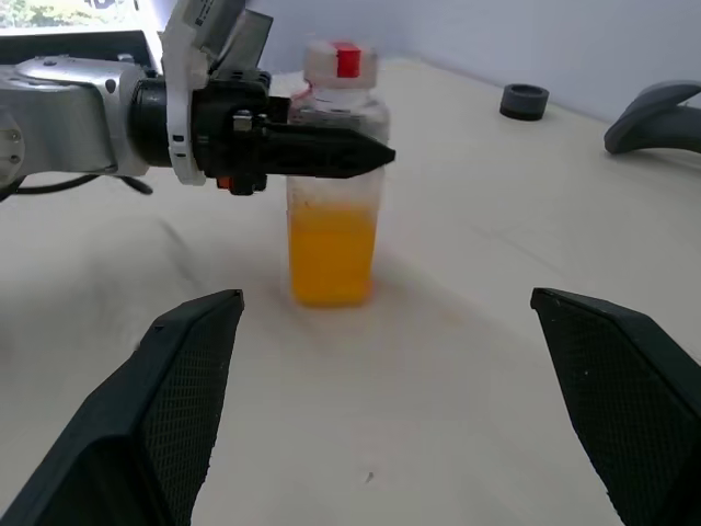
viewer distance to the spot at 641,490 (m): 0.066
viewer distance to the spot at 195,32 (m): 0.195
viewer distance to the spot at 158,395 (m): 0.061
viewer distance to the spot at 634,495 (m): 0.068
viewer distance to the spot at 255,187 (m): 0.254
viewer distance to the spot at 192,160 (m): 0.229
